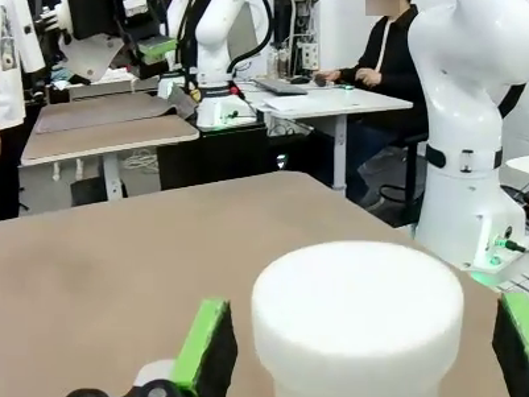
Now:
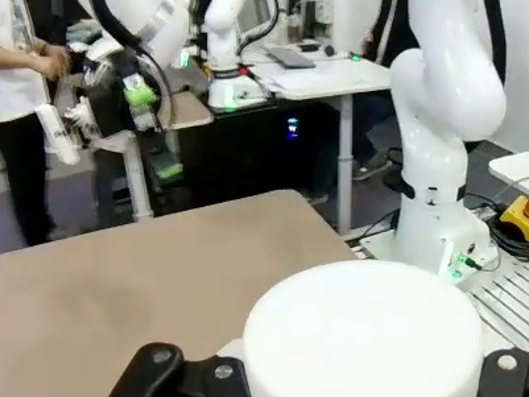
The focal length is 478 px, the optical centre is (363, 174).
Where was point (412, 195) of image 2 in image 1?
[442, 163]
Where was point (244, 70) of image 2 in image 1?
[235, 89]
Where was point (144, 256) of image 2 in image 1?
[119, 231]
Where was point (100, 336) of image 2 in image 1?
[53, 312]
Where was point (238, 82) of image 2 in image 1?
[227, 101]
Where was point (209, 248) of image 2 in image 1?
[200, 221]
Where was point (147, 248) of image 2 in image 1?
[123, 223]
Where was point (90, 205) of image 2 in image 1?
hidden
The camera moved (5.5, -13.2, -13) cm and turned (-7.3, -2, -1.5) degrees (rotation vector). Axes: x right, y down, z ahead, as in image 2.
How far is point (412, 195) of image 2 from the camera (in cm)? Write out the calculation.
Match in image 1: (442, 163)
Lens distortion: small
Without the rotation = (442, 163) rotated by (7.3, 2, 1.5) degrees = (461, 104)
Shift in y = 104 - 195 = -91 px
Pixels from centre = 104 - 174 = -70 px
Depth = (focal length * move down - pixels from centre * move ahead) / shift = (478 * (-13.2) - (-70) * (-13)) / (-91) = (-6309.6 - 910) / (-91) = -7219.6 / (-91) = 79.3 cm
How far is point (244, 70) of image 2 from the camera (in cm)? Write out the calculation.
Match in image 1: (235, 89)
Lens distortion: small
Without the rotation = (235, 89) rotated by (7.3, 2, 1.5) degrees = (252, 22)
Shift in y = 22 - 70 = -48 px
Pixels from centre = 22 - 174 = -152 px
Depth = (focal length * move down - pixels from centre * move ahead) / shift = (478 * (-13.2) - (-152) * (-13)) / (-48) = (-6309.6 - 1976) / (-48) = -8285.6 / (-48) = 172.6 cm
